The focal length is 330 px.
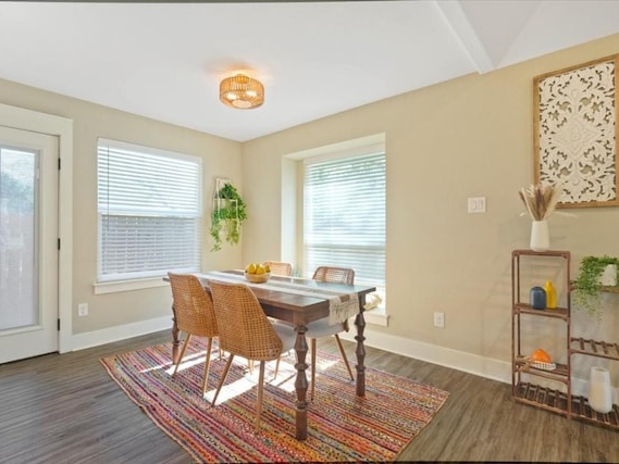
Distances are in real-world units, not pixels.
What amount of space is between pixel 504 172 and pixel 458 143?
0.43 m

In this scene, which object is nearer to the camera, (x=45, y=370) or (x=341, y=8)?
(x=341, y=8)

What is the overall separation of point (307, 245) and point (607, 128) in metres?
3.01

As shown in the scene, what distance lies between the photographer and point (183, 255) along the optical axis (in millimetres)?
4010

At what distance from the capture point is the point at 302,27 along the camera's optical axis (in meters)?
2.08

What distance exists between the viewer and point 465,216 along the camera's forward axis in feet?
8.95

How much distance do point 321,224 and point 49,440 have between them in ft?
10.2

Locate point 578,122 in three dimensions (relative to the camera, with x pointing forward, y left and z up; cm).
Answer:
(225, -180, 74)

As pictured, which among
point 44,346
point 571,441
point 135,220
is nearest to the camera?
point 571,441

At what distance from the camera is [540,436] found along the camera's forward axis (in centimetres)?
187

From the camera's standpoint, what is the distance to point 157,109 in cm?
339

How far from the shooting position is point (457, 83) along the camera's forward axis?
2756 mm

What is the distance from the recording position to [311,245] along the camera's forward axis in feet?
13.9

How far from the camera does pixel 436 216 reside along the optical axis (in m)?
2.89

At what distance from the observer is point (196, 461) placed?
63.6 inches

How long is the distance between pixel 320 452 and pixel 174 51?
271cm

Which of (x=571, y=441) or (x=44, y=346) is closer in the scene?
(x=571, y=441)

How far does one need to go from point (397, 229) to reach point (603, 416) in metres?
1.85

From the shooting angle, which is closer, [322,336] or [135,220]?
[322,336]

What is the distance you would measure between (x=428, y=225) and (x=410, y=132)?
880mm

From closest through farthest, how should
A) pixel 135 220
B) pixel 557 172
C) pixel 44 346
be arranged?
pixel 557 172 → pixel 44 346 → pixel 135 220

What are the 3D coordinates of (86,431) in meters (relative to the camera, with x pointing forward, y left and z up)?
(1.84, 1.28, -1.15)

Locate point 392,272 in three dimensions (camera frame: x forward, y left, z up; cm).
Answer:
(319, -80, -39)
